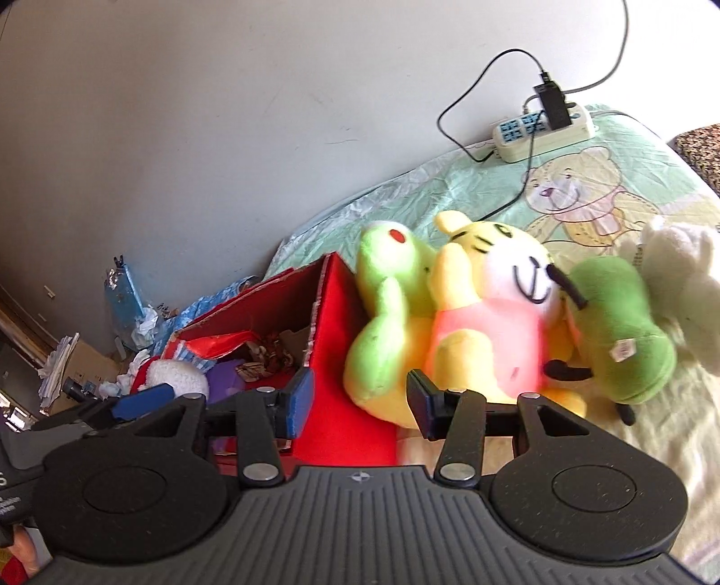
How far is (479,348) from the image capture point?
0.165 meters

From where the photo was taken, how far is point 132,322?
3.132ft

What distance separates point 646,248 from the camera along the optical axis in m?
0.192

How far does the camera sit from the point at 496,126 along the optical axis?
519mm

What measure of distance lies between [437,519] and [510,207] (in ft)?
1.402

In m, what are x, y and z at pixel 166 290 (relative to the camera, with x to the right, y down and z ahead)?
(-0.649, -0.005, 0.980)

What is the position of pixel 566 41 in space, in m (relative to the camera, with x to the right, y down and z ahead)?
(0.348, -0.427, 0.367)

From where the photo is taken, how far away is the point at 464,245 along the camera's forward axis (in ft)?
0.763

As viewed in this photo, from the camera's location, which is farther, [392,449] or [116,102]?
[116,102]

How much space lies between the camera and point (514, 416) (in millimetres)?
82

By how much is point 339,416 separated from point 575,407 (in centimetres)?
16.2

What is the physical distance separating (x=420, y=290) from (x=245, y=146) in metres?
0.543

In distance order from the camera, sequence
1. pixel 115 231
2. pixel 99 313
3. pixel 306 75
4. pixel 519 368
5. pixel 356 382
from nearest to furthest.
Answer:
1. pixel 519 368
2. pixel 356 382
3. pixel 306 75
4. pixel 115 231
5. pixel 99 313

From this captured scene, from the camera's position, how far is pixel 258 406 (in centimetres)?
8.4

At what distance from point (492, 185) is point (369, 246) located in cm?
28.7

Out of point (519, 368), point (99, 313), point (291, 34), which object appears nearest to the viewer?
point (519, 368)

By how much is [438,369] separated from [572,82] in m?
0.583

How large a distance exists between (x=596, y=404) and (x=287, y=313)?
0.312 metres

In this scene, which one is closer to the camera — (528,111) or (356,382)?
(356,382)

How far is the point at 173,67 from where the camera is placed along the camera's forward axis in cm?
48.1

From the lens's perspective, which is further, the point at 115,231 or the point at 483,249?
the point at 115,231

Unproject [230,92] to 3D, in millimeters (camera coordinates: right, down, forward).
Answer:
(-254, -386, 528)

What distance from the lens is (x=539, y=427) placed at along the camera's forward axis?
6.8 cm
